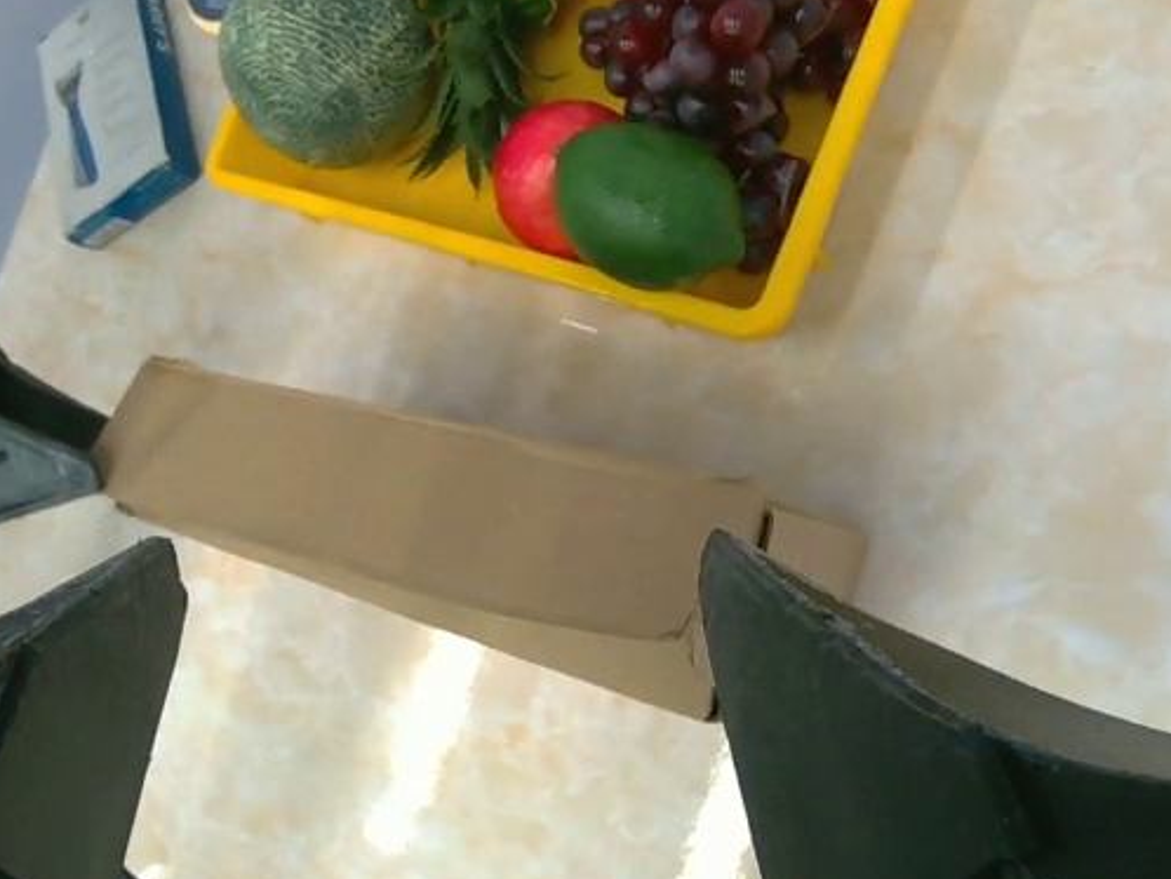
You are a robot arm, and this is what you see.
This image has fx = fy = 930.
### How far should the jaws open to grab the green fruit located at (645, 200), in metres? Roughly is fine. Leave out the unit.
0.08

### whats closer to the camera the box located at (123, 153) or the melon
melon

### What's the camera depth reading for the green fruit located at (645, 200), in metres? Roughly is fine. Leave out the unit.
0.37

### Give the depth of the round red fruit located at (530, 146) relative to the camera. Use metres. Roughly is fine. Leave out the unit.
0.43

